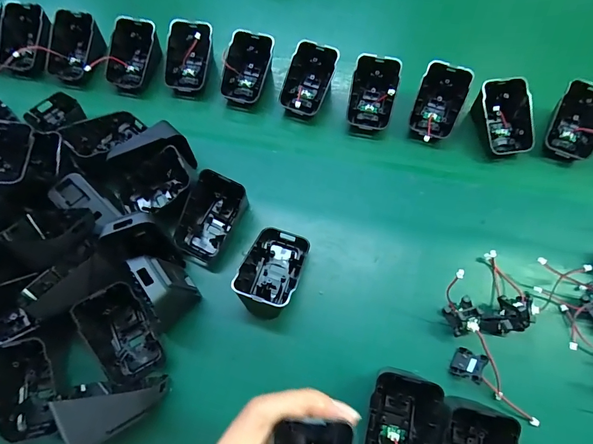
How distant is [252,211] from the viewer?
0.332m

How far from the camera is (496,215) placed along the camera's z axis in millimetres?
334

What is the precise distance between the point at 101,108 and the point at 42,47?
0.265ft

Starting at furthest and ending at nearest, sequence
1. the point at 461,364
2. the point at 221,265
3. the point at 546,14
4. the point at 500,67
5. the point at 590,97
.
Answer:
the point at 500,67, the point at 546,14, the point at 590,97, the point at 221,265, the point at 461,364

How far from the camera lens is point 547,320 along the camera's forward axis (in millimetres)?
300

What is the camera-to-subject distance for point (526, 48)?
827 millimetres

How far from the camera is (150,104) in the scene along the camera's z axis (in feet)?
1.272

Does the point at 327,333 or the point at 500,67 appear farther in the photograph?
the point at 500,67

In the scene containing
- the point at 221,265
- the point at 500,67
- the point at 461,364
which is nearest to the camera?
the point at 461,364

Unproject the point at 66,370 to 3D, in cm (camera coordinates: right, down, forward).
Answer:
(-17.5, 11.3, 28.7)

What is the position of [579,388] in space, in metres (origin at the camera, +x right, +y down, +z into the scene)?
(0.211, 0.124, 0.280)

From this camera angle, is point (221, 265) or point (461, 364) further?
point (221, 265)

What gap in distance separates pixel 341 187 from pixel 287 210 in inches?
2.21

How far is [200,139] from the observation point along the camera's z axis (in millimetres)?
361

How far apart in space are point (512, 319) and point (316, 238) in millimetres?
160

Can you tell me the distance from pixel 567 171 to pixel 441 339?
21.7 centimetres

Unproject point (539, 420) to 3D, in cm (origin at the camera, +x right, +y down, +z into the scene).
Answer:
(17.7, 14.5, 27.4)

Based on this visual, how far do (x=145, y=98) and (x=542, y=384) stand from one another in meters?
0.442

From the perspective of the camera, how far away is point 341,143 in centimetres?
37.9

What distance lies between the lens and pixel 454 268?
316 millimetres

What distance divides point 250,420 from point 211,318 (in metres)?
0.120

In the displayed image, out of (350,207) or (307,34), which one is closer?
(350,207)

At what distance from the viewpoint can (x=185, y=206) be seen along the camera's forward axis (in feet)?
1.010
